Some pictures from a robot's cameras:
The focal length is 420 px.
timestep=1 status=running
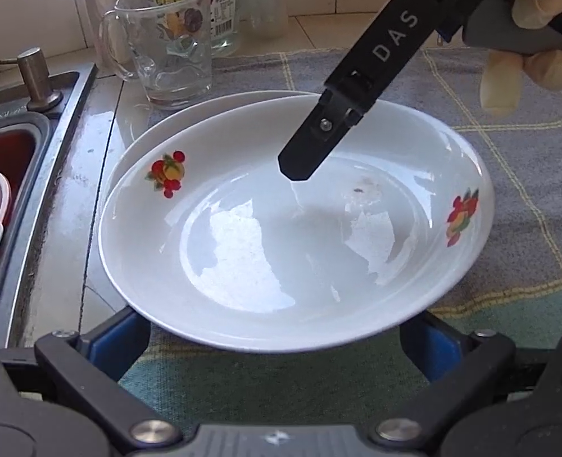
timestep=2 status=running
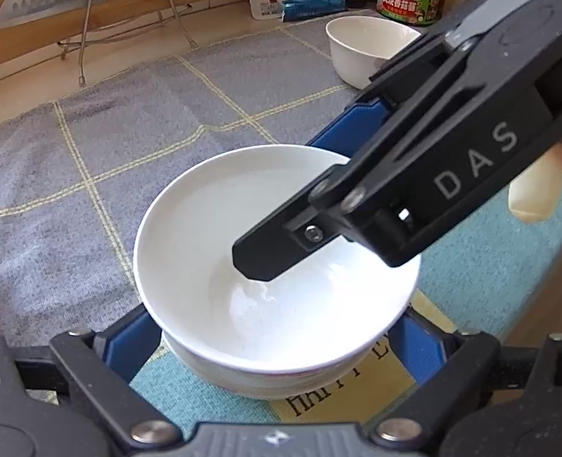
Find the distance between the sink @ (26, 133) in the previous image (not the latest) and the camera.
About 0.35 m from the camera.

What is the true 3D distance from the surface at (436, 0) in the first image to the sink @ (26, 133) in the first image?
It comes to 0.38 m.

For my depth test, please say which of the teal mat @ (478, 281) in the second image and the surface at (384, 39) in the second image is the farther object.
The surface at (384, 39) in the second image sits farther back.

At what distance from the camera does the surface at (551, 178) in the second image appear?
0.13 m or so.

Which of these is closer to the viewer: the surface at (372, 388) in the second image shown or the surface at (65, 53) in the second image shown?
Should be the surface at (372, 388) in the second image shown.

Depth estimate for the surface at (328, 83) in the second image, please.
Somewhere near 0.42 m.

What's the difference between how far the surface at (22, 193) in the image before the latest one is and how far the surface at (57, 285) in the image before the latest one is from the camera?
It's 0.05 m farther away.

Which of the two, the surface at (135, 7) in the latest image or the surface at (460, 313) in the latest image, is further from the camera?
It would be the surface at (135, 7) in the latest image.

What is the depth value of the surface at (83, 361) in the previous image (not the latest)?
0.08 m, roughly.

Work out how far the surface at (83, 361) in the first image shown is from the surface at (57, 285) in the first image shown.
My estimate is 0.17 m.

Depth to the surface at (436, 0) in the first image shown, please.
About 0.12 m from the camera.

